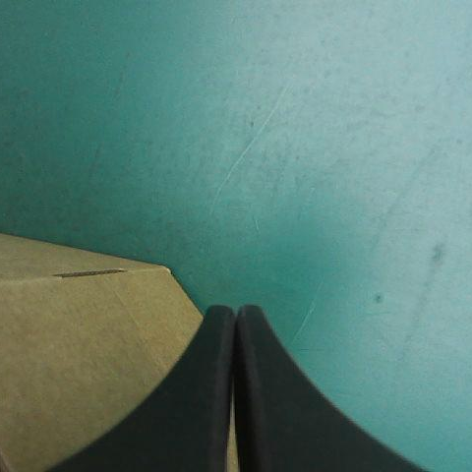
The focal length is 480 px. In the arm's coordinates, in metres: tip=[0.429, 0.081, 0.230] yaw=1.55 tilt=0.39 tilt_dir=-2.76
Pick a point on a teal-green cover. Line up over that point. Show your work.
Teal-green cover: pixel (358, 147)
Going straight down, the gripper lands at: (273, 271)
Gap right in the picture: about 0.044 m
Gap up in the picture: about 0.068 m
Picture right, in the arm's axes = (cos(yaw), sin(yaw)) = (cos(1.55), sin(1.55)) = (0.021, 1.000)
Picture up, in the arm's axes = (-sin(yaw), cos(yaw)) = (-1.000, 0.021)
Move = gap right * picture right + gap up * picture up = 0.044 * (0.021, 1.000) + 0.068 * (-1.000, 0.021) = (-0.067, 0.045) m
Goal = tip + move = (0.429, 0.081) + (-0.067, 0.045) = (0.362, 0.126) m
Distance to move = sqrt((-0.067)^2 + 0.045^2) = 0.081 m
Already lined up (within 0.02 m)? 0.081 >= 0.02, so no
